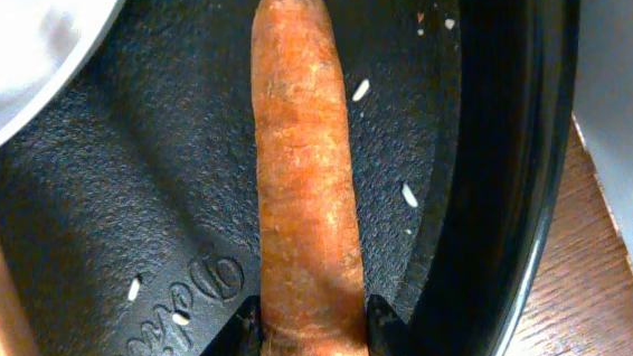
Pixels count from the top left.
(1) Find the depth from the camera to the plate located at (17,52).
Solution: about 3.2 inches
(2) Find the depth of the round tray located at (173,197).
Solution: about 3.7 inches
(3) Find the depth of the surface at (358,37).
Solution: about 3.6 inches
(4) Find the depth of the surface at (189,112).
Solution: about 3.6 inches
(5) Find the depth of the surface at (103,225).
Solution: about 3.7 inches
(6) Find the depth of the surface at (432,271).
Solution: about 4.0 inches
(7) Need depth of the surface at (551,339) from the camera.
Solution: about 4.6 inches
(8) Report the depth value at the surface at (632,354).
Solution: about 4.7 inches
